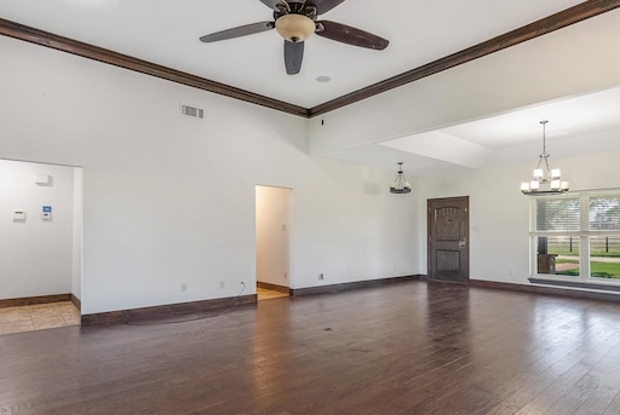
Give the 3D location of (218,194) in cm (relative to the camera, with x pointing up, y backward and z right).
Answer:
(22, -599, -155)

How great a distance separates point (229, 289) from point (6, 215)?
398 cm

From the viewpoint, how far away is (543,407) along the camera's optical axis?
2.61 metres

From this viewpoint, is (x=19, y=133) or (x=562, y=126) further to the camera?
(x=562, y=126)

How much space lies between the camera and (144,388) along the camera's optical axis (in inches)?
110

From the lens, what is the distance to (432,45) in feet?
15.2

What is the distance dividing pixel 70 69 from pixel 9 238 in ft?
10.9

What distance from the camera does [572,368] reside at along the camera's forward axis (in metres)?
3.39

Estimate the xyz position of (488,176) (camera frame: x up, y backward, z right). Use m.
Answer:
(0.74, -8.82, 4.27)

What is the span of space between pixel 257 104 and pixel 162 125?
179 cm

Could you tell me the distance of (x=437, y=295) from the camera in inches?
289

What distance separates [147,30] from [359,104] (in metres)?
3.42

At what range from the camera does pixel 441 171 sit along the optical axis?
9341 mm

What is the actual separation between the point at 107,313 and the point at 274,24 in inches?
168

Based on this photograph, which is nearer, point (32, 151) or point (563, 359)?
point (563, 359)

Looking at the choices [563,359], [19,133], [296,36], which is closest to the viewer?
[296,36]

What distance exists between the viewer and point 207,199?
5.85 m

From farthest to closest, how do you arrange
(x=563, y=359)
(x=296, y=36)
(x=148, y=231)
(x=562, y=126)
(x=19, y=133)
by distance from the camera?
1. (x=562, y=126)
2. (x=148, y=231)
3. (x=19, y=133)
4. (x=563, y=359)
5. (x=296, y=36)

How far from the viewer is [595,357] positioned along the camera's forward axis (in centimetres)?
372

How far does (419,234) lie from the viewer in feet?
32.8

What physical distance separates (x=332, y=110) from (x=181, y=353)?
4.91m

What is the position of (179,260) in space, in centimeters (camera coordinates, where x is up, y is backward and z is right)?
(-83, -547, -203)

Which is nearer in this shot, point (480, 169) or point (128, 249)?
point (128, 249)
